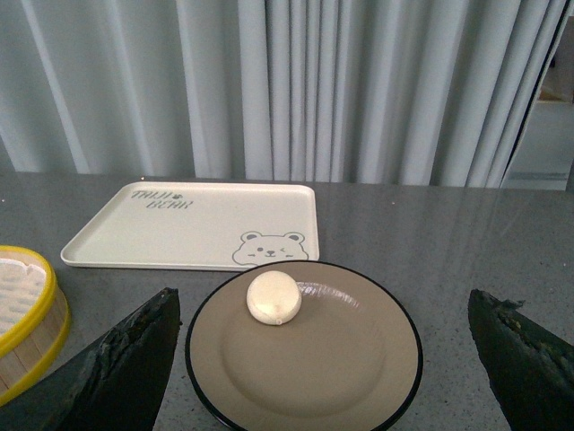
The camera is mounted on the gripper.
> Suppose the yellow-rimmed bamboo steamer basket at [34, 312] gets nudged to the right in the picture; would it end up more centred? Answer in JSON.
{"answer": "yes"}
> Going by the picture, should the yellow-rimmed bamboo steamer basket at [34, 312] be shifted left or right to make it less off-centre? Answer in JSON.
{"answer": "right"}
